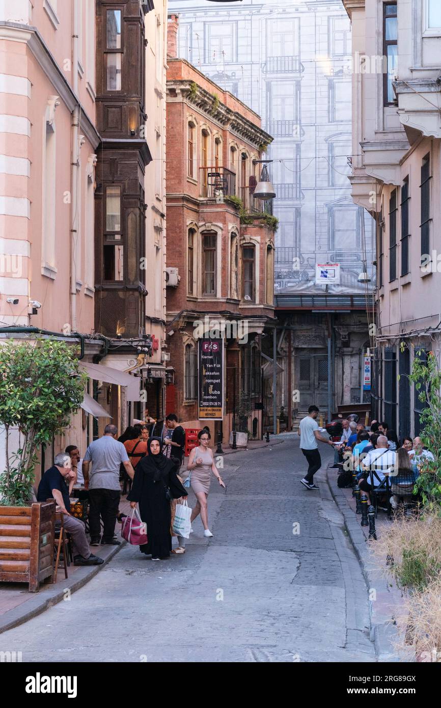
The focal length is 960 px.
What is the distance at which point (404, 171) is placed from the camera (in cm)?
2069

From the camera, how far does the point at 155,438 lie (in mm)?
13523

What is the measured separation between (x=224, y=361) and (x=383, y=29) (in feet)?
57.6

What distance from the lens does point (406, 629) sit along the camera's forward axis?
7.38 metres

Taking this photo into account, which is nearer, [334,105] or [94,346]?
[94,346]

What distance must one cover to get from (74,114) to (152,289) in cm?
1251

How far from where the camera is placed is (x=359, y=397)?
45656 millimetres

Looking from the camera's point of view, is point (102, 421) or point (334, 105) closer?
point (102, 421)

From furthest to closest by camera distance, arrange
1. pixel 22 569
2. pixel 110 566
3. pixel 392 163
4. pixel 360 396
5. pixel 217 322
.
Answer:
pixel 360 396, pixel 217 322, pixel 392 163, pixel 110 566, pixel 22 569

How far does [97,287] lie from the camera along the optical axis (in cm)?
2005

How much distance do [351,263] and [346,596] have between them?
119 ft

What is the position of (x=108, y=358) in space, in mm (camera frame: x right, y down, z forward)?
(-2342, 90, 19984)

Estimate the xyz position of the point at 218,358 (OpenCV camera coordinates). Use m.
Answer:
(-0.08, 0.17, 33.00)

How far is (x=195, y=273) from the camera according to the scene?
122ft

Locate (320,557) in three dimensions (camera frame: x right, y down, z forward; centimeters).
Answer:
(136, 278, 1305)

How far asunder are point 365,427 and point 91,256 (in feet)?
45.3

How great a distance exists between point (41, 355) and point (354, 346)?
35.7 meters

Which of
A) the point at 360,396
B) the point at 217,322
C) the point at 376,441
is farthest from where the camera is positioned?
the point at 360,396

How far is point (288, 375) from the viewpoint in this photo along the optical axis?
45.9m

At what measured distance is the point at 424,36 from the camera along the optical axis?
15555 millimetres

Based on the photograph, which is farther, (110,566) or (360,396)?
(360,396)

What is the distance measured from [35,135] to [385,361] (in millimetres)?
12979

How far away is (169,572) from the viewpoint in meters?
12.0
